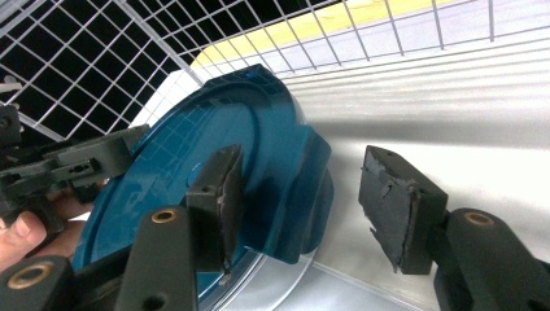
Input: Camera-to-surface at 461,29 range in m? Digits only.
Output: 0.188
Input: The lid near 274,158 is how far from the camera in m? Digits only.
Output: 0.110
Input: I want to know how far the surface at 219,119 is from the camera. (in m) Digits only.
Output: 0.153
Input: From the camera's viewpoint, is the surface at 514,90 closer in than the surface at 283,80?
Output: yes
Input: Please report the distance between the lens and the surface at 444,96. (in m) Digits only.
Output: 0.159
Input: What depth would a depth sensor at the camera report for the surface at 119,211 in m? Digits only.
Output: 0.161
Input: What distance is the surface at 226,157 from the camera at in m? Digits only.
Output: 0.090
